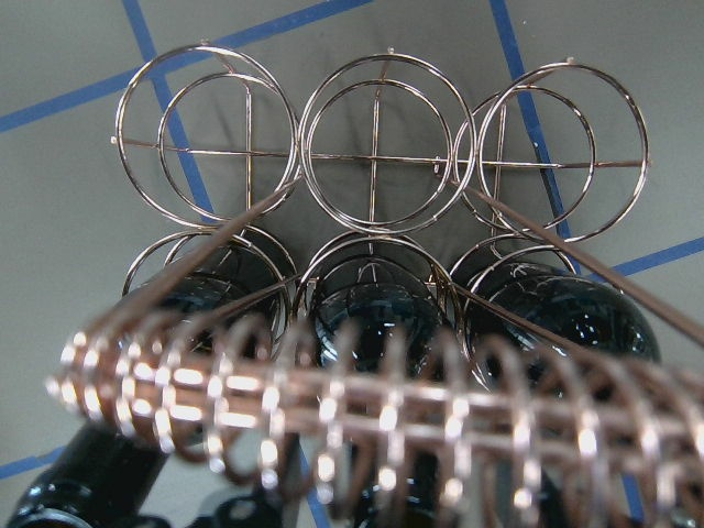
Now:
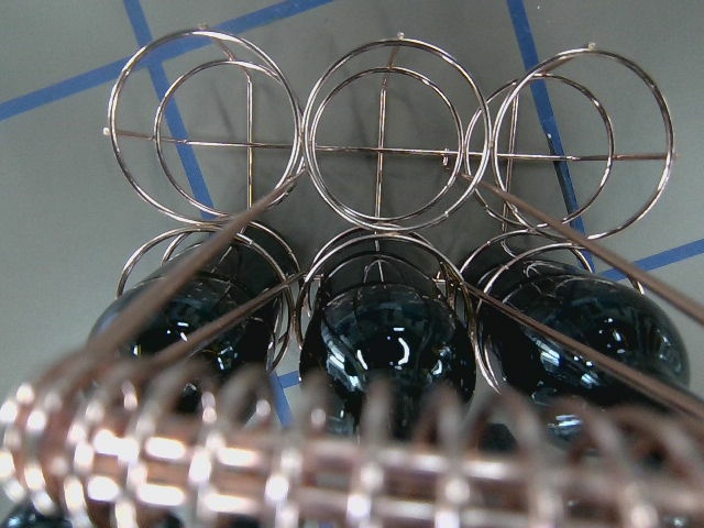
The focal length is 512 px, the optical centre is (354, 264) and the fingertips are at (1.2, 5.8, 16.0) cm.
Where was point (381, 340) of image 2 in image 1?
[372, 335]
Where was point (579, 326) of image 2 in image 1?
[557, 321]
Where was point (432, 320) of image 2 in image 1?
[421, 317]
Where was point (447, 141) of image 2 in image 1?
[437, 149]
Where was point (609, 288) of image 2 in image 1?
[588, 287]
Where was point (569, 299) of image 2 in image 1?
[549, 297]
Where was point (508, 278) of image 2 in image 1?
[494, 279]
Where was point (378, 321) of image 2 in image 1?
[370, 317]
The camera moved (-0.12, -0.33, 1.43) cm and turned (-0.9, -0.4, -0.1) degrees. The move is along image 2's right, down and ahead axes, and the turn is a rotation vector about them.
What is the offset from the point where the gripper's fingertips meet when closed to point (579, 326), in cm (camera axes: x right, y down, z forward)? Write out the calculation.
Same point in image 1: (557, 321)
Lens distortion: small
With the camera's turn undone = (557, 321) rotated by (0.9, 0.4, 0.1) degrees = (561, 313)
Shift in x = 561 − 579 = -18 px
Pixels from centre = 561 − 354 = 207 px
Depth = (focal length × move right − pixels from centre × move ahead) / shift = (512 × (-0.12) − 207 × 1.43) / (-18) = (-61.44 − 296.01) / (-18) = -357.45 / (-18) = 19.9 cm
Right of the camera = (x − centre x) × depth / focal length = (579 − 354) × 19.9 / 512 = 8.7 cm
Down from the camera = (y − centre y) × depth / focal length = (326 − 264) × 19.9 / 512 = 2.4 cm
From the fingertips = (right, down, depth) − fingertips = (8.7, 2.4, 19.9) − (1.2, 5.8, 16.0) = (7.5, -3.4, 3.9) cm
Would the fingertips close on that exact spot? no
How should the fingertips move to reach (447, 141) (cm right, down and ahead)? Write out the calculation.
Same point in image 1: (437, 149)
Lens distortion: small
With the camera's turn undone = (437, 149) rotated by (0.9, 0.4, 0.1) degrees = (441, 141)
Shift in x = 441 − 447 = -6 px, too small to triangulate
Depth ≈ 34.4 cm
Right of the camera = (x − centre x) × depth / focal length = (447 − 354) × 34.4 / 512 = 6.2 cm
Down from the camera = (y − centre y) × depth / focal length = (141 − 264) × 34.4 / 512 = -8.3 cm
From the fingertips = (right, down, depth) − fingertips = (6.2, -8.3, 34.4) − (1.2, 5.8, 16.0) = (5.0, -14.1, 18.4) cm
Would the fingertips close on that exact spot? no
